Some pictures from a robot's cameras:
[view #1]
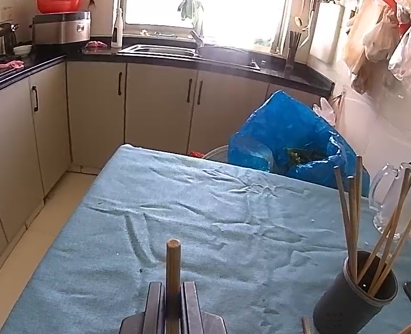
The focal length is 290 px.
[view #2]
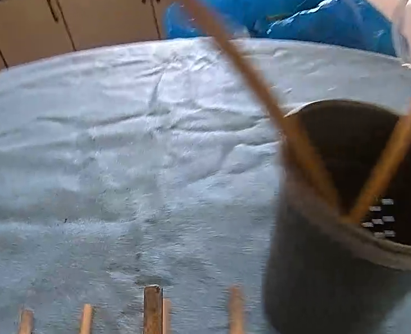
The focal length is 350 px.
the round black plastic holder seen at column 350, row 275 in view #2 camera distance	106 mm
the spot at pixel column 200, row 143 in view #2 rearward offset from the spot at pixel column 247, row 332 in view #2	118 mm
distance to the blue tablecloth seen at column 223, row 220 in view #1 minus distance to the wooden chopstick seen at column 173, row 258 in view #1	377 mm
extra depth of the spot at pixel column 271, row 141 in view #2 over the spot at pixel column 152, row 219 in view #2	57 mm
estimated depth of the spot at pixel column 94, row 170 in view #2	267 mm
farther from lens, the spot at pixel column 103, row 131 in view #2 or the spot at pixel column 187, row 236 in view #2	The spot at pixel column 103, row 131 in view #2
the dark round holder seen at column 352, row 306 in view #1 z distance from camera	281 mm
